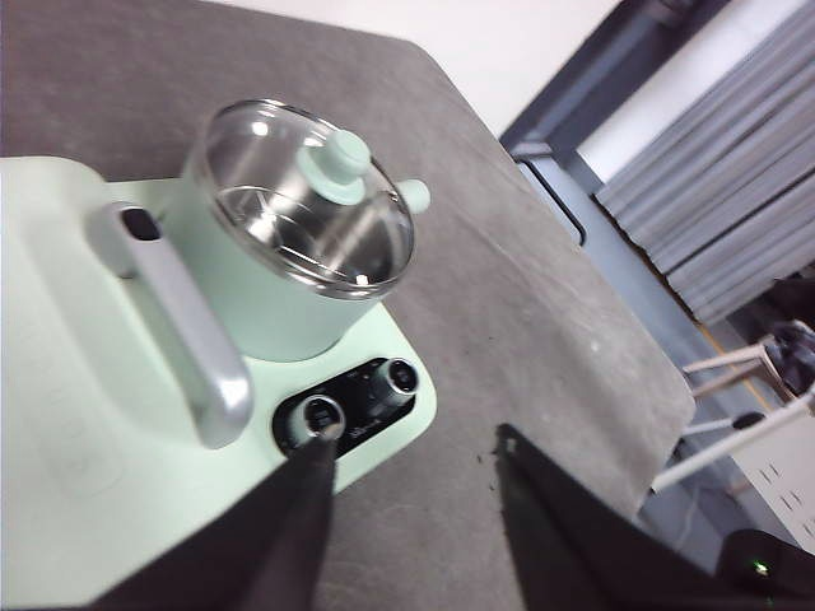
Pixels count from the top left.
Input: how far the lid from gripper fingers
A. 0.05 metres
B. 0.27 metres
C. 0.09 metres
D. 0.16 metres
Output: B. 0.27 metres
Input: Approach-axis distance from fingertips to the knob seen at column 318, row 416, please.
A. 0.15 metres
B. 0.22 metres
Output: B. 0.22 metres
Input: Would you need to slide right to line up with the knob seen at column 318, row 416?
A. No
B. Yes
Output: A. No
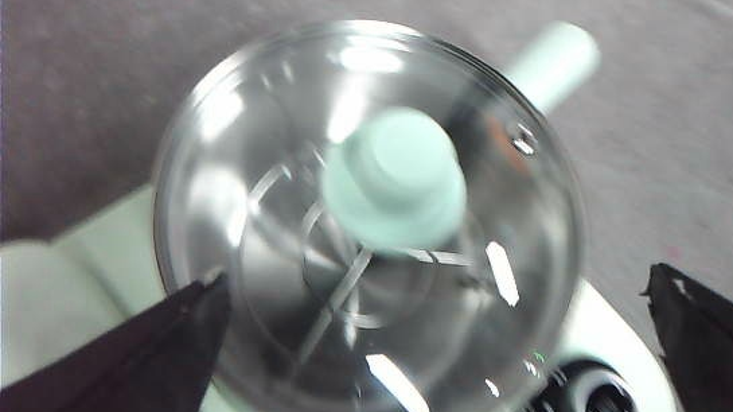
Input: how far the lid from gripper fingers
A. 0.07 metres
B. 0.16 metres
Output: A. 0.07 metres
